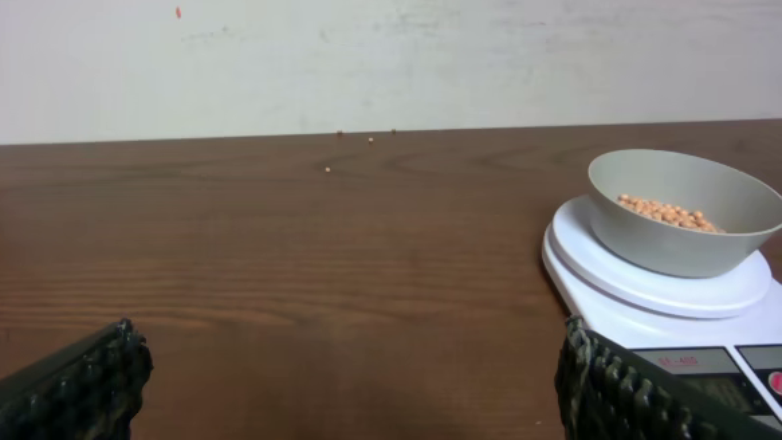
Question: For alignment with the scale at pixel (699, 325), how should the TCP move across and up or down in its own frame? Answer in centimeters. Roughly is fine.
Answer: right: 22 cm, down: 12 cm

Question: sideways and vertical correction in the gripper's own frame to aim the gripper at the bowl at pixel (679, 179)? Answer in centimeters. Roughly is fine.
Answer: right: 26 cm, down: 7 cm

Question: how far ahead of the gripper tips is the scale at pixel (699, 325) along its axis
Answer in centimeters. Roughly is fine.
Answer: 14 cm

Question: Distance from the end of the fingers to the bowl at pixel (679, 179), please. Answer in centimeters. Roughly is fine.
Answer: 36 cm

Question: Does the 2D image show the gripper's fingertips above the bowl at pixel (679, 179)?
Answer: no

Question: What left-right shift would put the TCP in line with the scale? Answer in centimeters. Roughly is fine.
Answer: right: 22 cm

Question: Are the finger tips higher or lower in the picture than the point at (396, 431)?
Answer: higher

